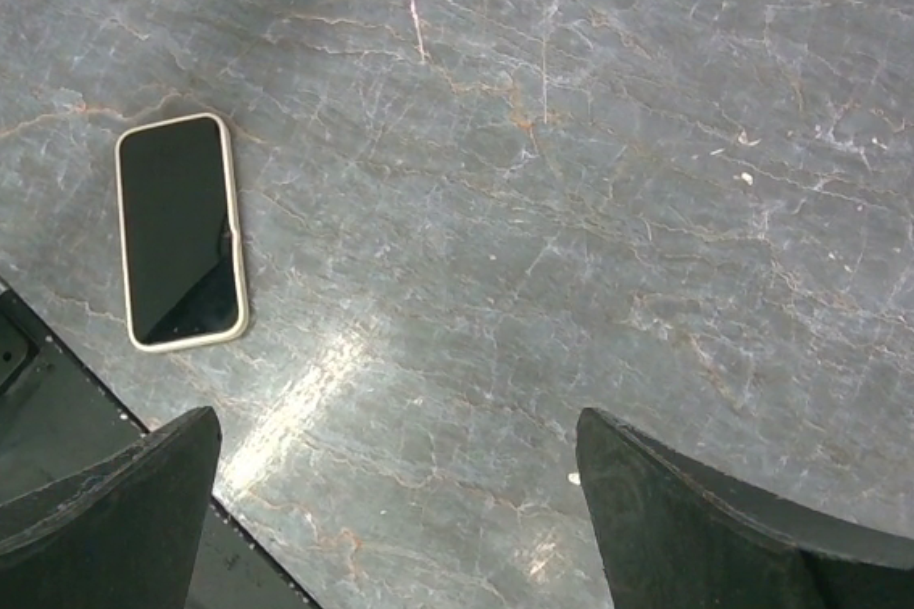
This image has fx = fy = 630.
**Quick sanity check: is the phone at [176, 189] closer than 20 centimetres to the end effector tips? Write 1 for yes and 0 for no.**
0

